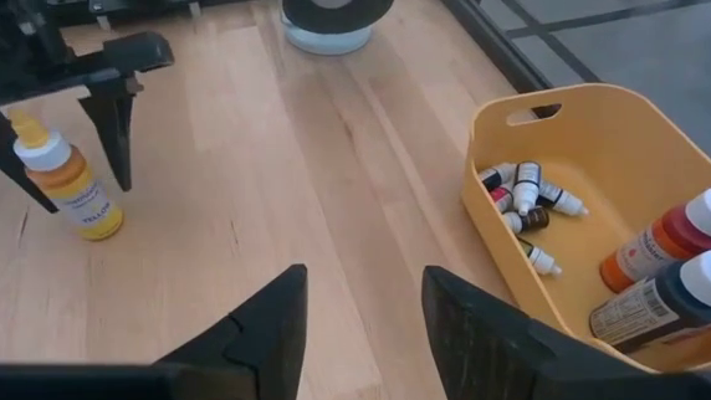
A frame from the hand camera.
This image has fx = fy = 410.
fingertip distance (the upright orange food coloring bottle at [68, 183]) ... 24.6cm.
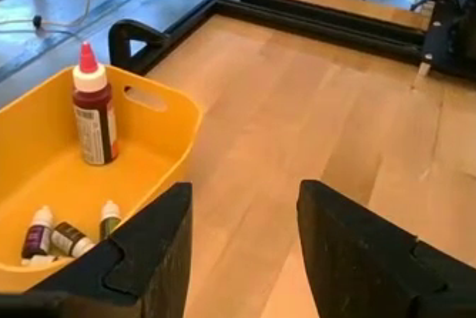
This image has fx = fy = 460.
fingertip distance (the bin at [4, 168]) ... 33.3cm.
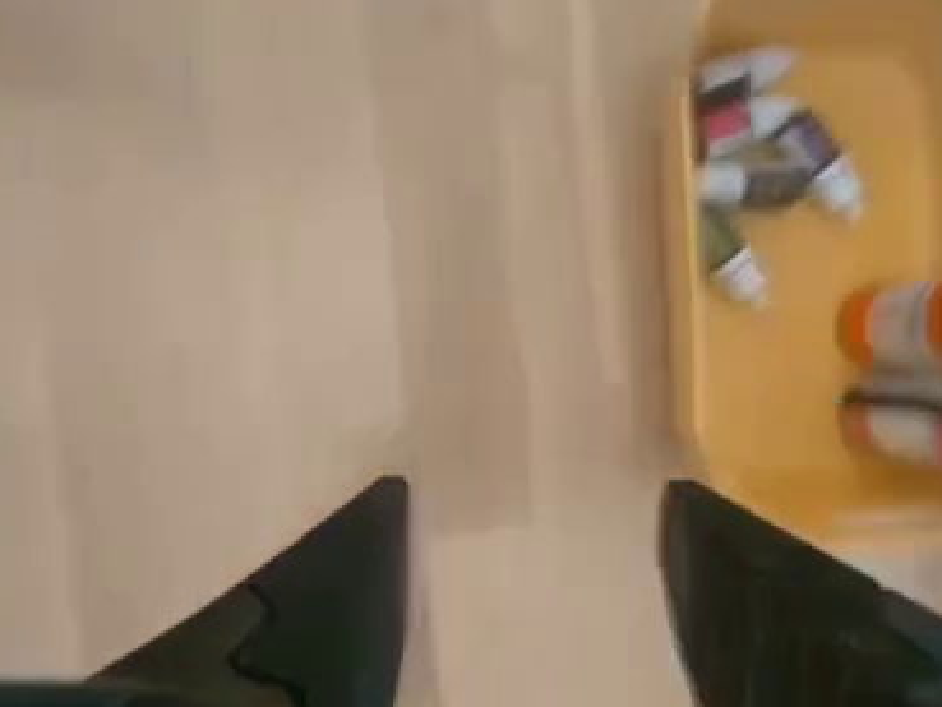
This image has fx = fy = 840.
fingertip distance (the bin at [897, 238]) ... 31.2cm.
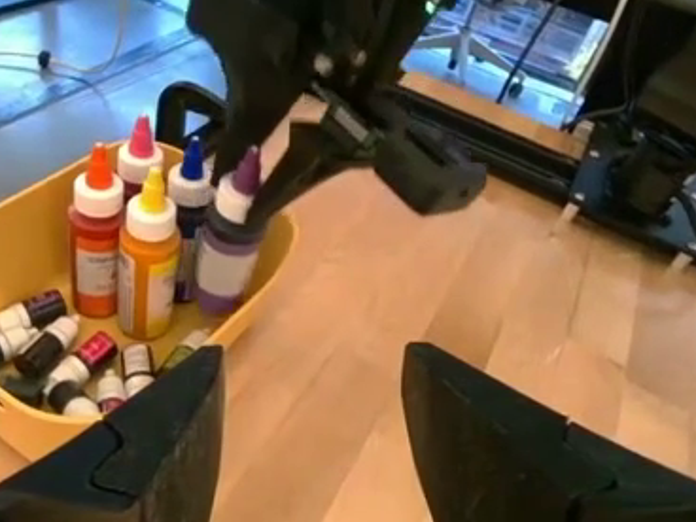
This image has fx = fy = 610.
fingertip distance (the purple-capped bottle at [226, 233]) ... 23.5cm.
